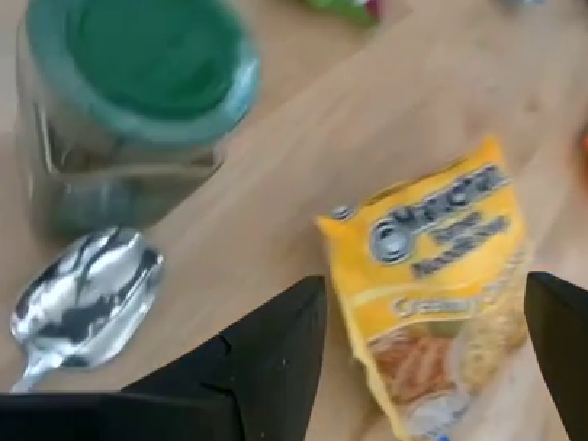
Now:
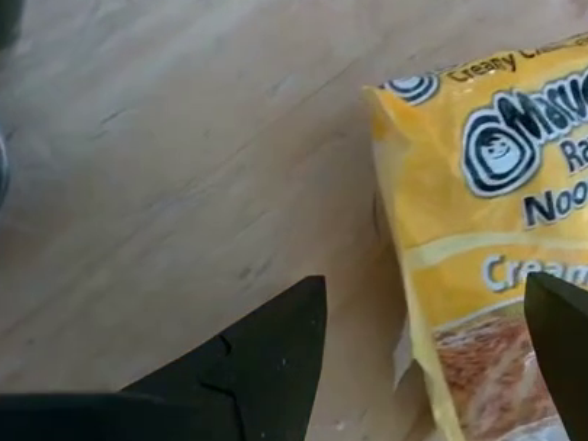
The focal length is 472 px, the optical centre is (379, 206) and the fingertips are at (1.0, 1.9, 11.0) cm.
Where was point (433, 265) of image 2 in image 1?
[363, 304]
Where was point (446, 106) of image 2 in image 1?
[360, 220]
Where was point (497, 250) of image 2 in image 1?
[400, 294]
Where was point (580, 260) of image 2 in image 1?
[453, 296]
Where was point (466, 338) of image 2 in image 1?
[387, 344]
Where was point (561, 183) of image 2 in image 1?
[433, 253]
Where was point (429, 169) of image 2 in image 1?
[352, 253]
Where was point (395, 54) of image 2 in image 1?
[340, 189]
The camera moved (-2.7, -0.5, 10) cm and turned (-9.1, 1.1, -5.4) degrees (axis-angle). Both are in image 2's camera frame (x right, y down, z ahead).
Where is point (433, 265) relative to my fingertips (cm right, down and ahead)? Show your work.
Match in image 1: (363, 304)
Lens distortion: small
Without the rotation = (363, 304) rotated by (9.1, -1.1, 5.4) degrees = (349, 226)
Shift in x = 349 - 433 = -84 px
Pixels from centre = 349 - 379 = -30 px
Depth = (focal length * move right - pixels from centre * move ahead) / shift = (472 * (-2.7) - (-30) * 10) / (-84) = (-1274.4 - (-300)) / (-84) = -974.4 / (-84) = 11.6 cm
Right of the camera = (x - centre x) * depth / focal length = (433 - 379) * 11.6 / 472 = 1.3 cm
Down from the camera = (y - centre y) * depth / focal length = (265 - 206) * 11.6 / 472 = 1.4 cm
From the fingertips = (right, down, depth) - fingertips = (1.3, 1.4, 11.6) - (1.0, 1.9, 11.0) = (0.3, -0.5, 0.6) cm
Between the fingers? maybe
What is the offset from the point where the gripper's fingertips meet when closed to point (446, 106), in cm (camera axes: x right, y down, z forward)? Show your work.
Match in image 1: (360, 220)
Lens distortion: small
Without the rotation = (360, 220) rotated by (9.1, -1.1, 5.4) degrees = (353, 142)
Shift in x = 353 - 446 = -93 px
Pixels from centre = 353 - 379 = -26 px
Depth = (focal length * move right - pixels from centre * move ahead) / shift = (472 * (-2.7) - (-26) * 10) / (-93) = (-1274.4 - (-260)) / (-93) = -1014.4 / (-93) = 10.9 cm
Right of the camera = (x - centre x) * depth / focal length = (446 - 379) * 10.9 / 472 = 1.5 cm
Down from the camera = (y - centre y) * depth / focal length = (106 - 206) * 10.9 / 472 = -2.3 cm
From the fingertips = (right, down, depth) - fingertips = (1.5, -2.3, 10.9) - (1.0, 1.9, 11.0) = (0.5, -4.2, -0.1) cm
Between the fingers? no
